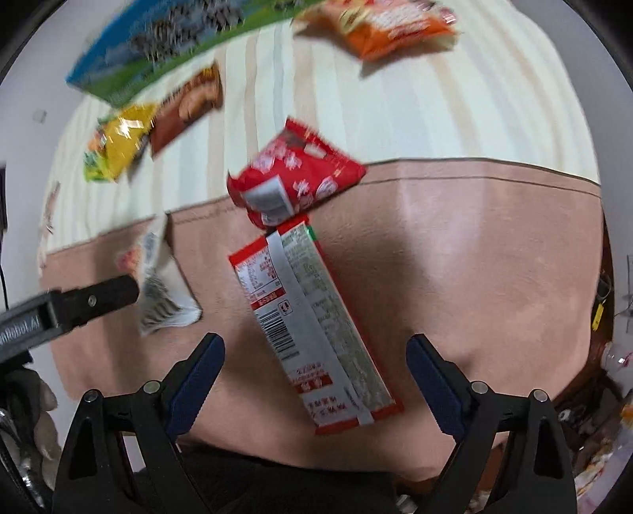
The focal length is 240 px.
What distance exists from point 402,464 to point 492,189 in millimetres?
204

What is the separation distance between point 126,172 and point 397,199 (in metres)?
0.270

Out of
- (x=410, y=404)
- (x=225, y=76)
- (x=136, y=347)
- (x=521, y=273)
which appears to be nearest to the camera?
(x=521, y=273)

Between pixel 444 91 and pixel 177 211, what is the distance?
0.218 metres

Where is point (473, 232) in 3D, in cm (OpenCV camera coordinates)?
(8.8, -1.9, 11.6)

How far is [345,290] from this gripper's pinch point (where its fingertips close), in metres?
0.030

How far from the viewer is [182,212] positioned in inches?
6.78

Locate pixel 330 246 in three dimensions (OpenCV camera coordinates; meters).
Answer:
(0.009, -0.012, 0.140)

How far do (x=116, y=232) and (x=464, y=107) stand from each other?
0.329 metres

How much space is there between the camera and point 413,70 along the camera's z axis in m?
0.117

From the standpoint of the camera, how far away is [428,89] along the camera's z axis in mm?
116

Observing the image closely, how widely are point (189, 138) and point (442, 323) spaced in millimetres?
236

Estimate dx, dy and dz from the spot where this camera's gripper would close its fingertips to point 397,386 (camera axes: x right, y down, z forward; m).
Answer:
(0.050, 0.039, 0.006)

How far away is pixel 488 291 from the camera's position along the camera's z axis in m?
0.114

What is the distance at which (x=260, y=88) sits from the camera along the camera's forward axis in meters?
0.151

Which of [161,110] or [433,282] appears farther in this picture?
[161,110]

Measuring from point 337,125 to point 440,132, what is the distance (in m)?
0.064

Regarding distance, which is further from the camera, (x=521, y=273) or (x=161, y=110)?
(x=161, y=110)

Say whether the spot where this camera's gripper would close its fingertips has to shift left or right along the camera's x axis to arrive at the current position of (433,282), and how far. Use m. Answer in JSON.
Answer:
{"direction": "right", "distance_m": 0.064}

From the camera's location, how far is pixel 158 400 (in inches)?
2.41

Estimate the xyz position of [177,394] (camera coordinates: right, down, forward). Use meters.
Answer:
(-0.047, 0.044, 0.065)

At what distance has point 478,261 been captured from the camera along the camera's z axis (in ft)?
0.379

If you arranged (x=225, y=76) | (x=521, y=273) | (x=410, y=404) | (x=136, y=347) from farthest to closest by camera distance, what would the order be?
(x=136, y=347) > (x=225, y=76) > (x=410, y=404) > (x=521, y=273)

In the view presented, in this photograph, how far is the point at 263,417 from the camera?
159 millimetres

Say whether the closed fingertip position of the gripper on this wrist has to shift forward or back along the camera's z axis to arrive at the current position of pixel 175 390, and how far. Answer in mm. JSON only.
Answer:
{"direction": "back", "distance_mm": 63}

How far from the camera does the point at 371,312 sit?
0.137 metres

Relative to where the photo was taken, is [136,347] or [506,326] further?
[136,347]
